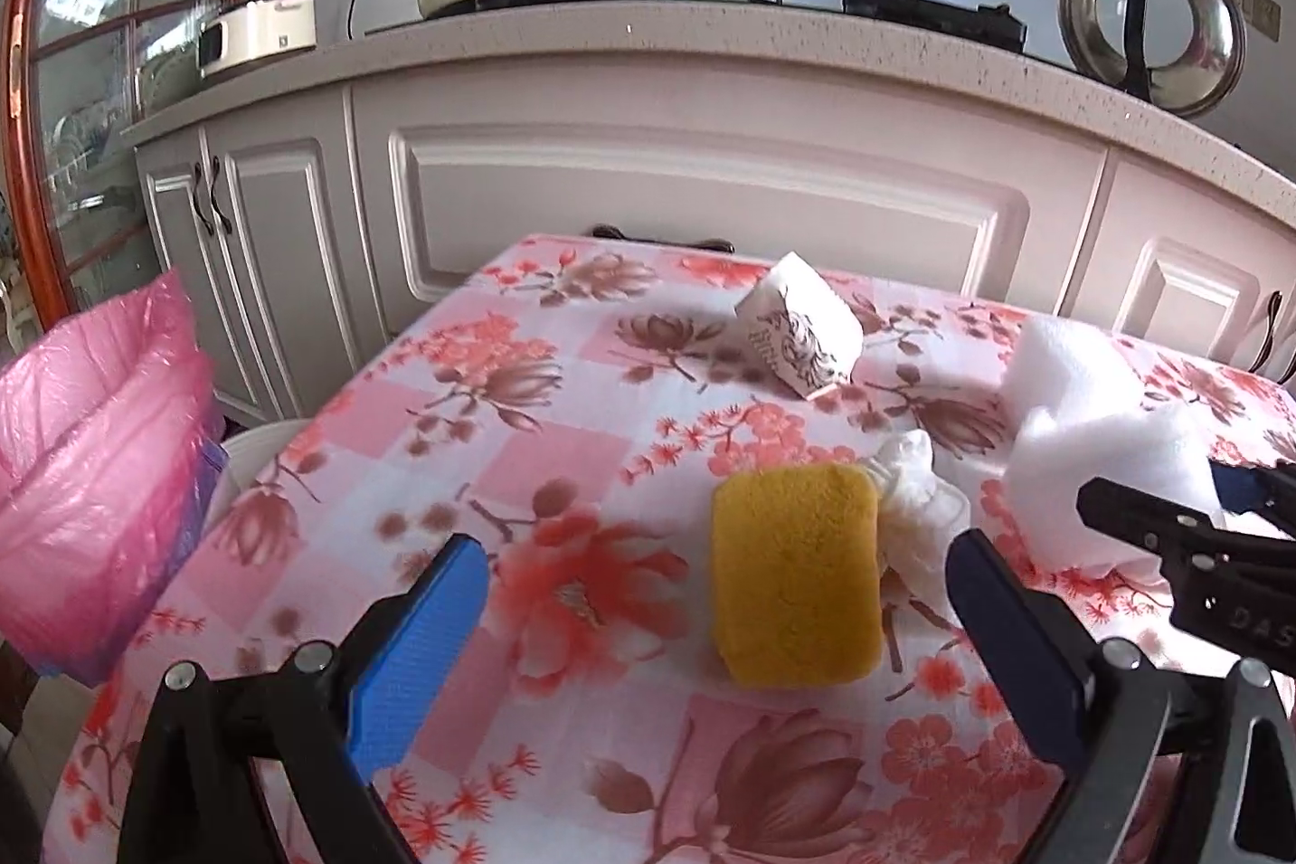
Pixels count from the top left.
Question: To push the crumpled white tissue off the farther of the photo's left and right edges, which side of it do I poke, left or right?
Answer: right

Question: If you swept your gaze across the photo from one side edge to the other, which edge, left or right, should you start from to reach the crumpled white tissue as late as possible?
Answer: left

